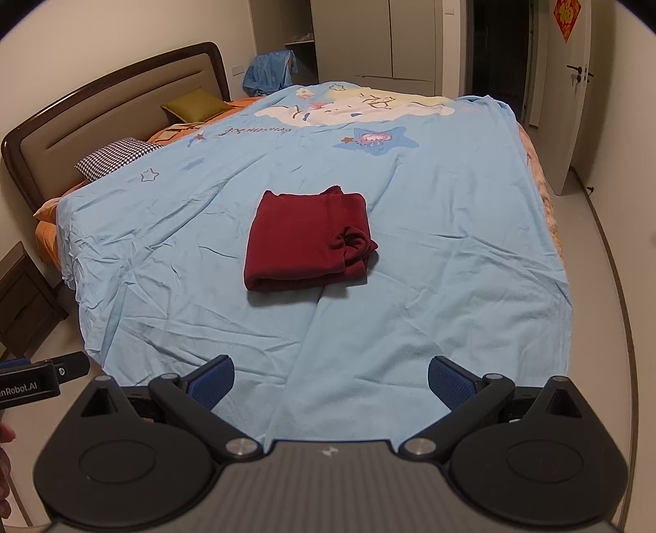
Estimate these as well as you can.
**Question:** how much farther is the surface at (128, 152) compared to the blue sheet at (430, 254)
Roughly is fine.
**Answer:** About 26 inches

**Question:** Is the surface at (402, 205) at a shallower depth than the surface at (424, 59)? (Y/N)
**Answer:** Y

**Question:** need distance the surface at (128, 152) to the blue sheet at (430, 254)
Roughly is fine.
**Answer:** About 61 inches

